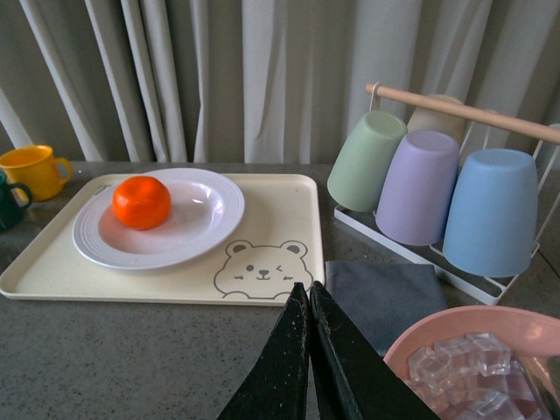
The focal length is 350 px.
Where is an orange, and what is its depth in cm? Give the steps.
Pixel: (141, 199)
Edge pixels: (141, 176), (141, 229)
Apparent span = 229 - 176 = 53 px
Physical span ≈ 7.1 cm
Distance from the camera = focal length * physical span / apparent span = 350 * 7.1 / 53 = 46.9 cm
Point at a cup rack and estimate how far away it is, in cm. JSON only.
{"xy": [488, 290], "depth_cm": 38.0}
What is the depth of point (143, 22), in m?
0.515
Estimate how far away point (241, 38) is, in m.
0.531
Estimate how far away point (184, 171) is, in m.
0.549
